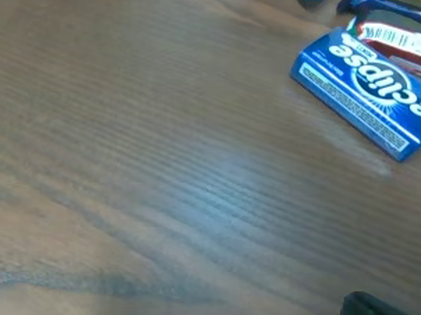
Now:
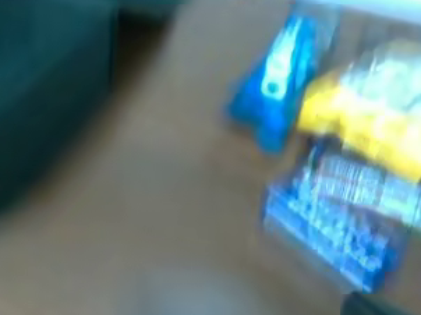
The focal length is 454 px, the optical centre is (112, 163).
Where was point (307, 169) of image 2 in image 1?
[351, 17]
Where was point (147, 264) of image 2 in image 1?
[168, 115]
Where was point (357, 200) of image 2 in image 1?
[409, 46]
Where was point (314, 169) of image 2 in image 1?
[359, 16]
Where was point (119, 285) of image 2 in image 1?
[137, 136]
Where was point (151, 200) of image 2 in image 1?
[172, 50]
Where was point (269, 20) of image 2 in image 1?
out of view
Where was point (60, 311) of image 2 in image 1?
[73, 162]
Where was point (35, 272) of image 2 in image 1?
[44, 123]
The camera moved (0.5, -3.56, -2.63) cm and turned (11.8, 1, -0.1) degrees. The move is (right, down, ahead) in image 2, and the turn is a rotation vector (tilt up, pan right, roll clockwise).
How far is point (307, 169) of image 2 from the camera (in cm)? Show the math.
Match in image 1: (351, 17)
Lens distortion: small
Corrected for the turn = (351, 17) rotated by (-11.8, -1, 0.1) degrees = (331, 116)
Shift in y = 116 - 169 = -53 px
Pixels from centre = 116 - 163 = -47 px
Depth = (focal length * move down - pixels from centre * move ahead) / shift = (454 * (-3.56) - (-47) * (-2.63)) / (-53) = (-1616.24 - 123.61) / (-53) = -1739.85 / (-53) = 32.8 cm
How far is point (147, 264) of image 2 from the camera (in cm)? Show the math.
Match in image 1: (168, 115)
Lens distortion: small
Corrected for the turn = (168, 115) rotated by (-11.8, -1, 0.1) degrees = (160, 209)
Shift in y = 209 - 264 = -55 px
Pixels from centre = 209 - 163 = 46 px
Depth = (focal length * move down - pixels from centre * move ahead) / shift = (454 * (-3.56) - 46 * (-2.63)) / (-55) = (-1616.24 - (-120.98)) / (-55) = -1495.26 / (-55) = 27.2 cm
